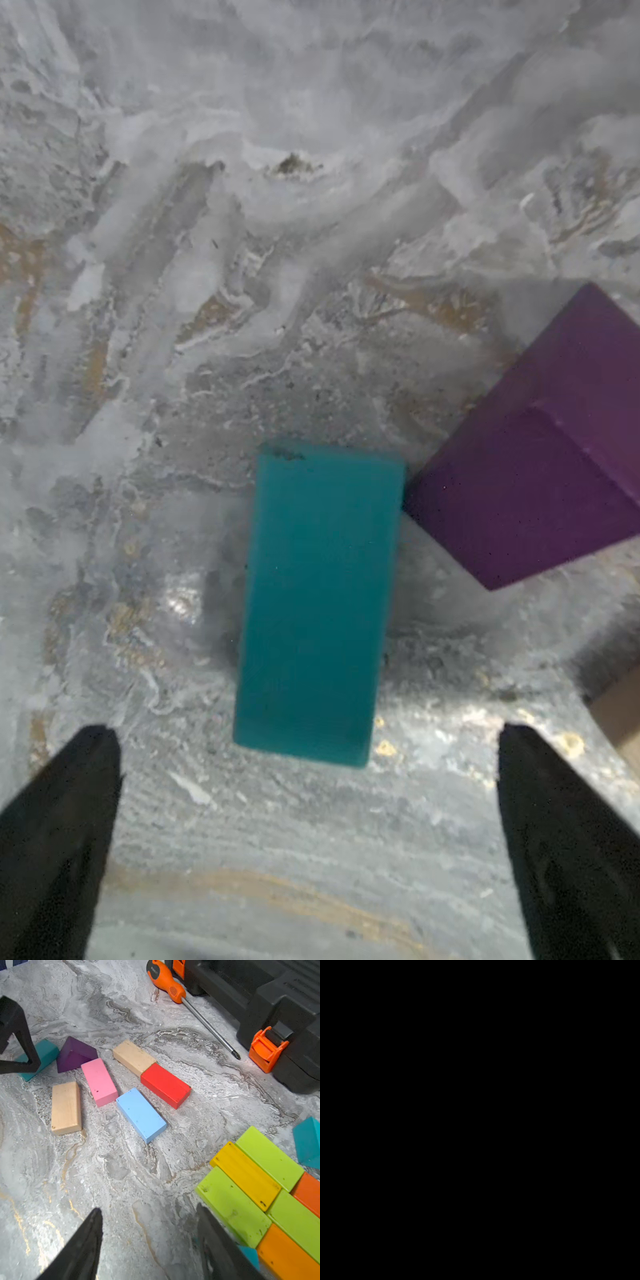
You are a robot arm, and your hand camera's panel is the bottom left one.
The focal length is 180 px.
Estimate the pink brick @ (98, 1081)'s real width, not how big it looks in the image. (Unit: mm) 28 millimeters
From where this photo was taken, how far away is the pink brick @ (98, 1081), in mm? 223 millimeters
